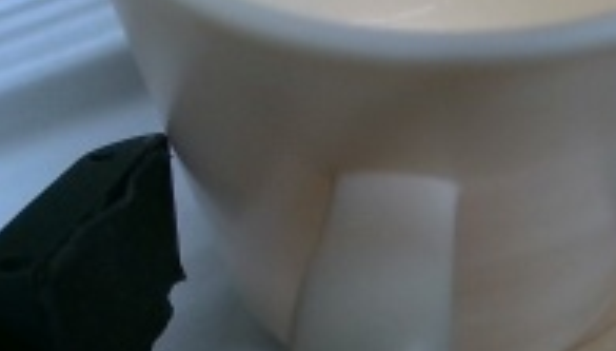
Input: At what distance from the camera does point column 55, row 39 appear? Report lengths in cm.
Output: 18.3 cm
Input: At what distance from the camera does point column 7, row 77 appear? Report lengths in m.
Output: 0.177 m
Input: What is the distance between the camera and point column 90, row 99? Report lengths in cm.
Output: 17.1 cm
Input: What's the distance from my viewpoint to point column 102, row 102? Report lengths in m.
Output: 0.170 m
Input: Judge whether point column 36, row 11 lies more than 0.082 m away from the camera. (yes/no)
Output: Yes
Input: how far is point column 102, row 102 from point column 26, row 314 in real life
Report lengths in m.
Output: 0.111 m
